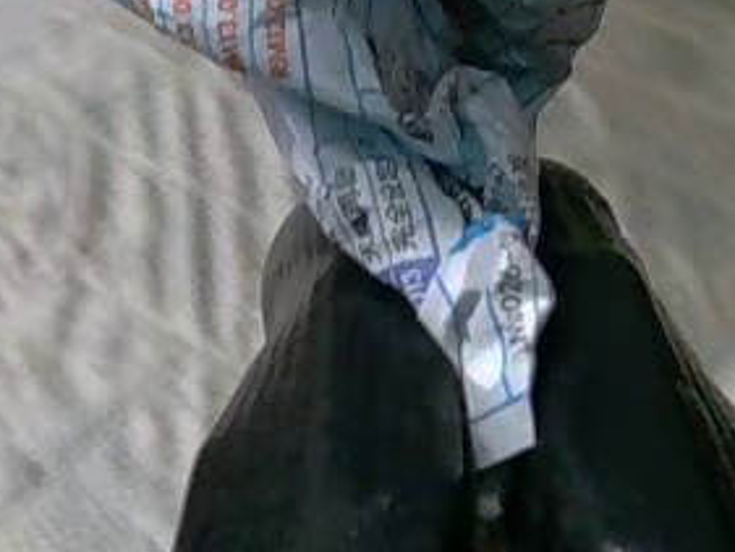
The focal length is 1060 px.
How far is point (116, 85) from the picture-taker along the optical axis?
2.412 feet

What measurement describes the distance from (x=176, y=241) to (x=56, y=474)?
164 mm

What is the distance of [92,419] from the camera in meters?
0.534

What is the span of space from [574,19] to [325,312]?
0.032m

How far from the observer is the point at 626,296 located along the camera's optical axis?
0.067 meters

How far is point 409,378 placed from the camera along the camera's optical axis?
62 millimetres

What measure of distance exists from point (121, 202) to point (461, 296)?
1.986ft

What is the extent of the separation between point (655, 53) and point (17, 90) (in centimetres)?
47.0

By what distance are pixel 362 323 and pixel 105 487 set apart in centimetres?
47.0

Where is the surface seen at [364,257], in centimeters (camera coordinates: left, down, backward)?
(0.0, -0.1, -6.8)

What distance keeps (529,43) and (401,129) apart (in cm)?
1.8

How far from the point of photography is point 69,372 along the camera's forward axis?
555mm

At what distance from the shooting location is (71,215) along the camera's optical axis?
639mm

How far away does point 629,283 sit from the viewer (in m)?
0.068

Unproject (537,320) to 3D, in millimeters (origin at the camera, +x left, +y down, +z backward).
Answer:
(-10, 3, -64)

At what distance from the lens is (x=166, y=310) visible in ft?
1.934

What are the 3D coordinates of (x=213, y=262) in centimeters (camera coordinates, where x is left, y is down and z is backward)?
(8.9, -0.8, -61.6)

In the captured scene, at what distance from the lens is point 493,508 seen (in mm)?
66
